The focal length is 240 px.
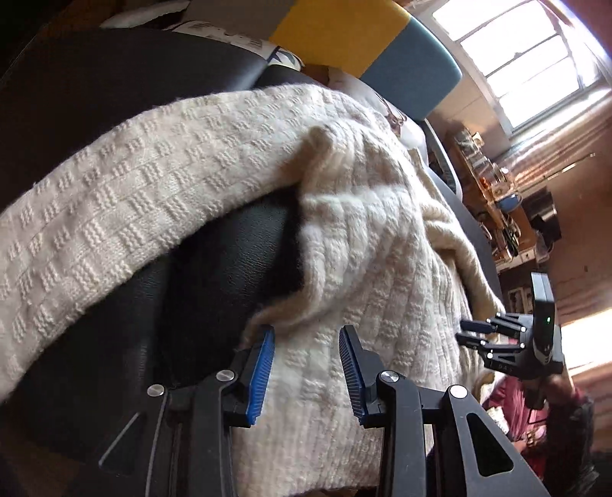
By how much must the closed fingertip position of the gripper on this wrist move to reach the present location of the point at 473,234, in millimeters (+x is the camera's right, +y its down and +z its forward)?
(490, -128, 422)

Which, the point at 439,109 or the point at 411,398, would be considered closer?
the point at 411,398

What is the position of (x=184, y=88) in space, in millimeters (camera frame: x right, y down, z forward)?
(-135, -199, 178)

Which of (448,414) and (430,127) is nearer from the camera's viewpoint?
(448,414)

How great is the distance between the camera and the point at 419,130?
2.562 ft

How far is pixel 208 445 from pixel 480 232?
0.869 m

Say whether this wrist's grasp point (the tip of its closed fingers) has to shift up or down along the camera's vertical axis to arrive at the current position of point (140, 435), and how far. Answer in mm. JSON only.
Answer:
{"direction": "down", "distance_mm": 21}

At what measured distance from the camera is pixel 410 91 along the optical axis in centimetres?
71.8

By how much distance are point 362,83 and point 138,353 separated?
96.2cm

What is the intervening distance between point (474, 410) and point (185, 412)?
99 millimetres

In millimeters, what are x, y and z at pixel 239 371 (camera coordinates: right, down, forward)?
(-27, 42, 84)

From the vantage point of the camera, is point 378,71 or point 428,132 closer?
point 378,71

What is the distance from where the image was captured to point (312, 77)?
2.215 feet

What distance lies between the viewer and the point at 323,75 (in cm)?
66.7

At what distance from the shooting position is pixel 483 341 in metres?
0.246

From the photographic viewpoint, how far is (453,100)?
0.910 meters

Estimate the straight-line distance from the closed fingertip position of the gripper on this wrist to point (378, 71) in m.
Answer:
1.004

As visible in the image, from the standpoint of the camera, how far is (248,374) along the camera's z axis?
0.081 meters

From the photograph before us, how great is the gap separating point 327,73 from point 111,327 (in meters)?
0.972

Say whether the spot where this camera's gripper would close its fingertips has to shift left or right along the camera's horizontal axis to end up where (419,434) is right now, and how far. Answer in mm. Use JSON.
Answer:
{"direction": "right", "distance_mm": 33}

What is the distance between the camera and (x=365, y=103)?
633 millimetres

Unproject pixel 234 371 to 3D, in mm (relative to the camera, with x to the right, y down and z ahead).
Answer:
(-28, 41, 81)

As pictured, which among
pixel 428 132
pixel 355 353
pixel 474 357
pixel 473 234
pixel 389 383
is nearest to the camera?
pixel 389 383

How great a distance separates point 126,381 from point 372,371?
0.127m

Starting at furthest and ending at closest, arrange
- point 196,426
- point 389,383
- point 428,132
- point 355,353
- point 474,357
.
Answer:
point 428,132 > point 474,357 > point 355,353 > point 389,383 > point 196,426

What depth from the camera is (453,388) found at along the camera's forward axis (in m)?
0.065

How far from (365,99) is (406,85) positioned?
299mm
